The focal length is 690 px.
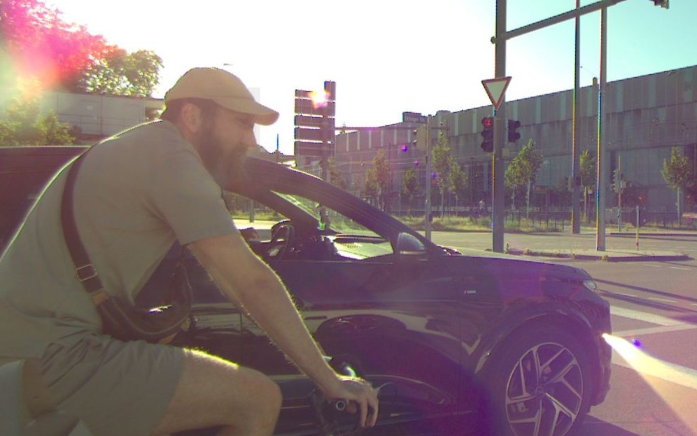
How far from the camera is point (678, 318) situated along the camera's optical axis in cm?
778

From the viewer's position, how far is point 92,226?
148 centimetres

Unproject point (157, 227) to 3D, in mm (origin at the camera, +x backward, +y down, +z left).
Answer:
(-1957, 21, 499)

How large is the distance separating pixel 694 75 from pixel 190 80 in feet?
264

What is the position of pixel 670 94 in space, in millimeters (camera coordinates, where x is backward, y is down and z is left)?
(-73510, -13586, -36610)

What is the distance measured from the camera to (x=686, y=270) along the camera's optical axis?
1300 centimetres

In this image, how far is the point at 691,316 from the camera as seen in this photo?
8.05m

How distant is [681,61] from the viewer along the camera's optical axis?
72.2 meters

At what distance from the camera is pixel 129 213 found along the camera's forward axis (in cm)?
159

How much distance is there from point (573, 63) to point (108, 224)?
4064 cm

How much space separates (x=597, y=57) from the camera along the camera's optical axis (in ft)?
61.4

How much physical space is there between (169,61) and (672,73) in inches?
3237

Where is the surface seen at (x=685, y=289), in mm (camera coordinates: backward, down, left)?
(-10258, 1098, -5320)

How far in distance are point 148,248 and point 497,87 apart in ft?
48.4

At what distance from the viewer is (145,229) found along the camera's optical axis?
1.75m

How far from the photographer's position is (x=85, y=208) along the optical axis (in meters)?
1.42

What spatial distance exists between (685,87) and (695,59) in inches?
120

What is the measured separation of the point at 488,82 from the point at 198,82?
14.9 m
